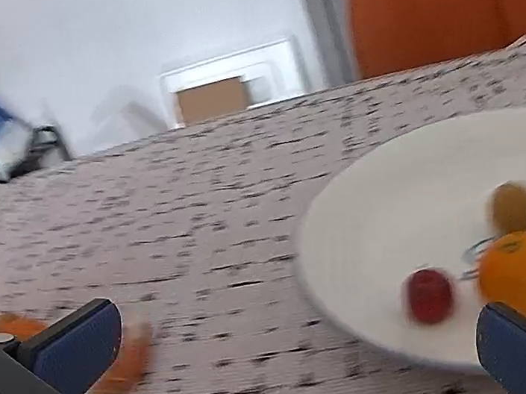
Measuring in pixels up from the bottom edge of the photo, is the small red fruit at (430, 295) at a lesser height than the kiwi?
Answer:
yes
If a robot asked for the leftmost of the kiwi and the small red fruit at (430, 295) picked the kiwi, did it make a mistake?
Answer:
yes
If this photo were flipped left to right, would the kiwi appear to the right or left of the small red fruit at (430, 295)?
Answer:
left
